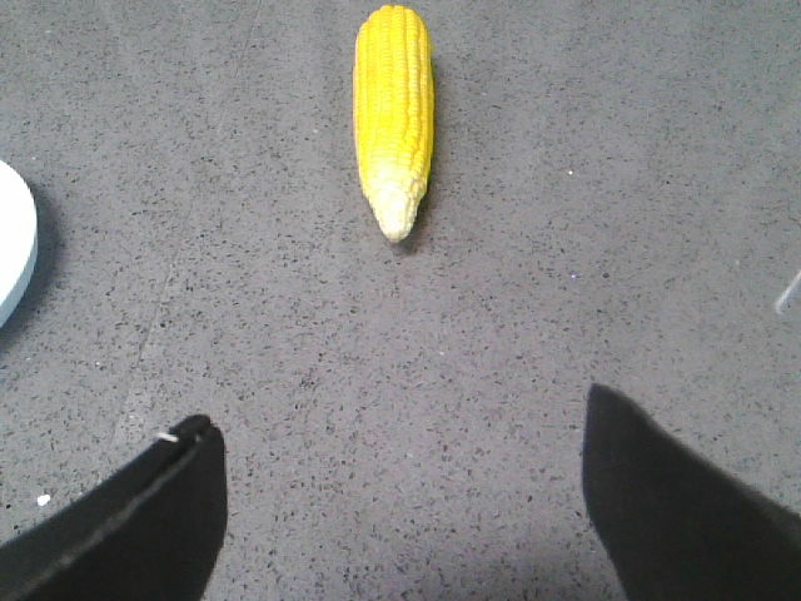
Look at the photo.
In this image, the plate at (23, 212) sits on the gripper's left.
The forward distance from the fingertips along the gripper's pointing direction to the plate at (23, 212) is 23 cm.
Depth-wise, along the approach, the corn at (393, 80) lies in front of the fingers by 28 cm.
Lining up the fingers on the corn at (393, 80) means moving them 1 cm to the left and 6 cm up.
